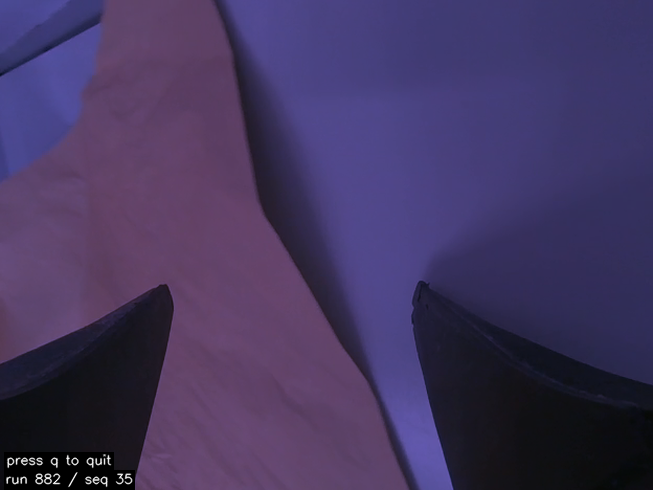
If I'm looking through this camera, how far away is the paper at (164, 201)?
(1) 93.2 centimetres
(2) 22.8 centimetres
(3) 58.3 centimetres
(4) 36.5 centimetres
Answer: 2
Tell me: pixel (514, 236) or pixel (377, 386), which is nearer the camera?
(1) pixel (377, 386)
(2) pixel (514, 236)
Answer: 2
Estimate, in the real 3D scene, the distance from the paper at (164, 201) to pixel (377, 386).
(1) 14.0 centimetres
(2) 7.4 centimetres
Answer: 1
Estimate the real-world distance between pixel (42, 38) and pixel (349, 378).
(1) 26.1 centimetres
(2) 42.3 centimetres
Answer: 2
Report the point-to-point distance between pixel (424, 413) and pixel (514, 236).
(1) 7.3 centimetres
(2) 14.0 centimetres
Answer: 1
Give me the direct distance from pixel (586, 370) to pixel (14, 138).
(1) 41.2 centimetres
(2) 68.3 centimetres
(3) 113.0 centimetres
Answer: 2
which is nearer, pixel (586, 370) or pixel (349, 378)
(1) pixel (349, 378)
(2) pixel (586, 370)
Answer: 2
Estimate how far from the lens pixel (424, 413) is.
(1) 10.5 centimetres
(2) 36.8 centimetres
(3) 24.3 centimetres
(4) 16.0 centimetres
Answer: 4
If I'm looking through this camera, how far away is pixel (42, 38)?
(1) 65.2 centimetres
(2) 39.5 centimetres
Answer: 2
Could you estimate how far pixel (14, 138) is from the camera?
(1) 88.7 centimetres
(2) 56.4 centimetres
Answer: 2
